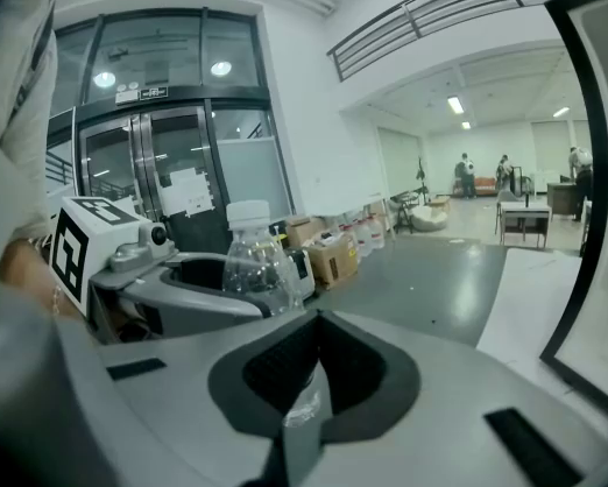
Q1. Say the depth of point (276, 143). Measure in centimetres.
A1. 235.8 cm

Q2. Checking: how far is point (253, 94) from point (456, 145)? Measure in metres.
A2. 6.680 m

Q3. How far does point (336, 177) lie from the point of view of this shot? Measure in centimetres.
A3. 269.9 cm

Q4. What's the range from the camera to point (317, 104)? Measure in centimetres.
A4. 229.0 cm

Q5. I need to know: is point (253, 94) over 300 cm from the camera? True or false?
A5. false

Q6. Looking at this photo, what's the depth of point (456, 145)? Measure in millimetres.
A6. 4260 mm

